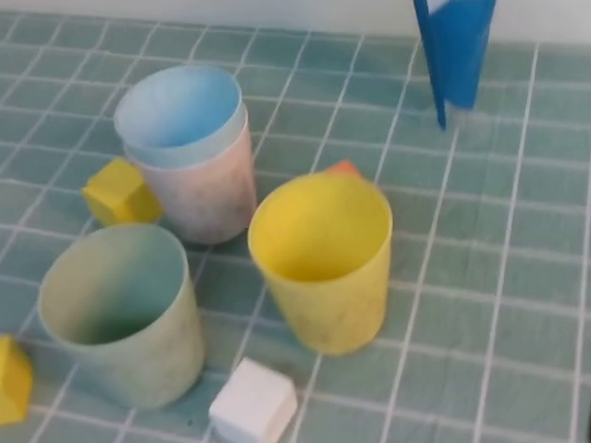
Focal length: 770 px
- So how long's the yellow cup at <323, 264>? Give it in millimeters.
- That's around 110mm.
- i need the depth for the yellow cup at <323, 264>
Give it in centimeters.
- The yellow cup at <323, 264> sits about 48.9cm away.
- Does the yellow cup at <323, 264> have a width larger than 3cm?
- Yes
